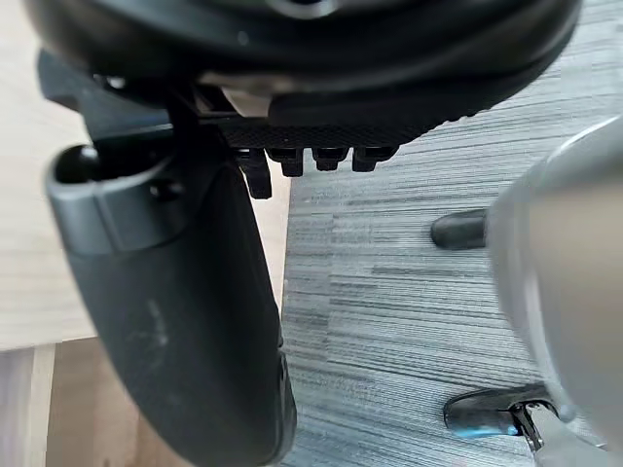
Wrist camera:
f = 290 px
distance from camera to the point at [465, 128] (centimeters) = 57.1
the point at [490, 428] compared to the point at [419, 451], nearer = point at [490, 428]
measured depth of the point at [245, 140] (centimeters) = 7.3
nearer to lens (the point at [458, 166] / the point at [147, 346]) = point at [147, 346]
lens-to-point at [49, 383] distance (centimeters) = 30.2
